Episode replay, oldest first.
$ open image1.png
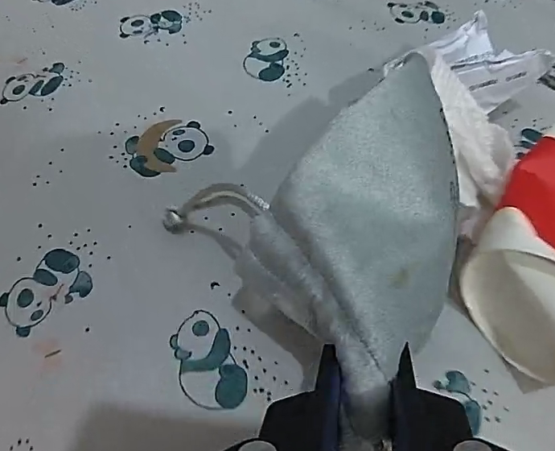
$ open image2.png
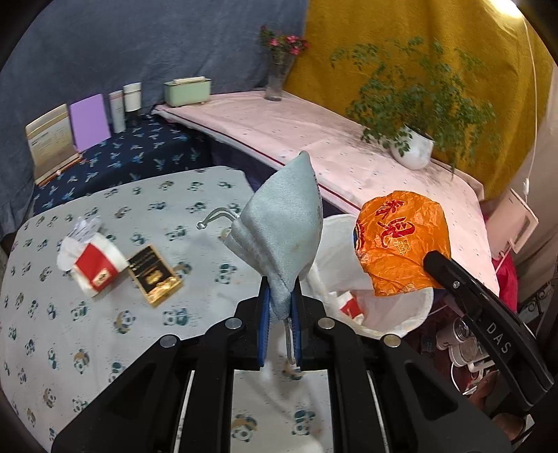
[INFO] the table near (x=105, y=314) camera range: 8.1 inches.
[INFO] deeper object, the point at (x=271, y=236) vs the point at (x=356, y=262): The point at (x=356, y=262).
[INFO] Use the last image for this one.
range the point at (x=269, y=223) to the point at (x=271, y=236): 0.3 inches.
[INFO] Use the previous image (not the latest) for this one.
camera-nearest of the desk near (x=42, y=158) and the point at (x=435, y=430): The point at (x=435, y=430).
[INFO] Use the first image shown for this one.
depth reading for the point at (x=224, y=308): 6.3 inches.
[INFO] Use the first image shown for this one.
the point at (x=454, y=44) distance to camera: 7.1 inches.
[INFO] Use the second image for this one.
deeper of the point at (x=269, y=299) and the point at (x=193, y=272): The point at (x=193, y=272).
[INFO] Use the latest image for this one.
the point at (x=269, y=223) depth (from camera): 4.5 inches.
